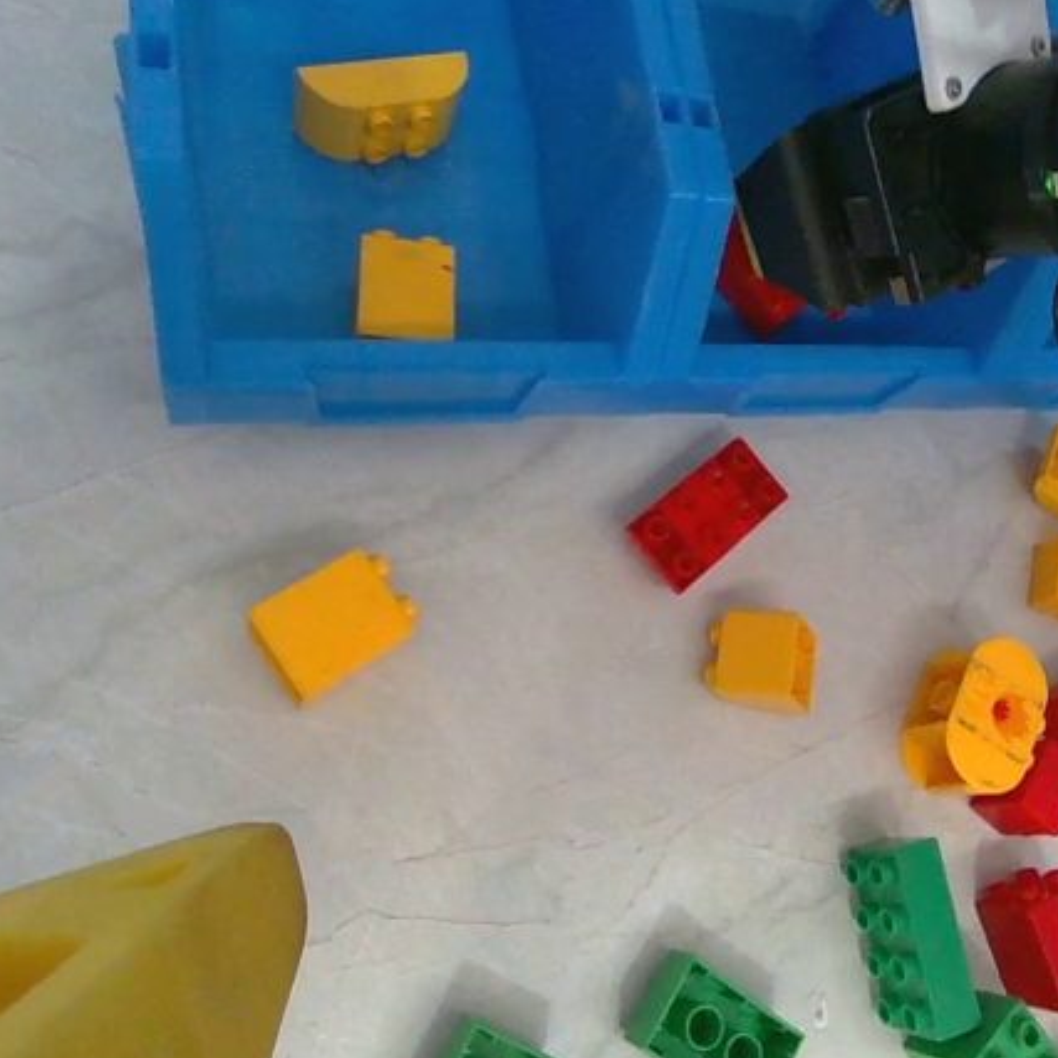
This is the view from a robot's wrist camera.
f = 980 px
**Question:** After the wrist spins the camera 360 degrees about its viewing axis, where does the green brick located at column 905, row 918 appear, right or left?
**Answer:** right

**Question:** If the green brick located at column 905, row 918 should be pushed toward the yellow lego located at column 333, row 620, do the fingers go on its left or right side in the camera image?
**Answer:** right

